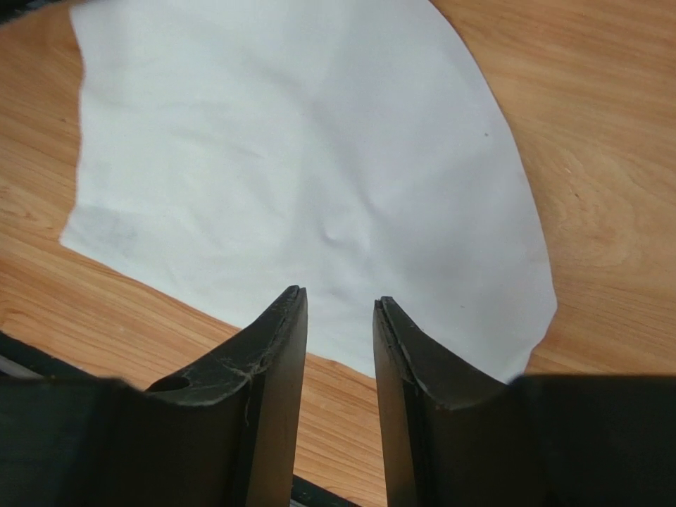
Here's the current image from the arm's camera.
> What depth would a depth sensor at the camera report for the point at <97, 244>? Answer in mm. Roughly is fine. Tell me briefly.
Its depth is about 234 mm.
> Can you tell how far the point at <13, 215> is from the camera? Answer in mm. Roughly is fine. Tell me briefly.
The camera is 244 mm from the point at <13, 215>.
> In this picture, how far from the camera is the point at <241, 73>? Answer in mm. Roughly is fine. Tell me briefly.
It's 189 mm away.
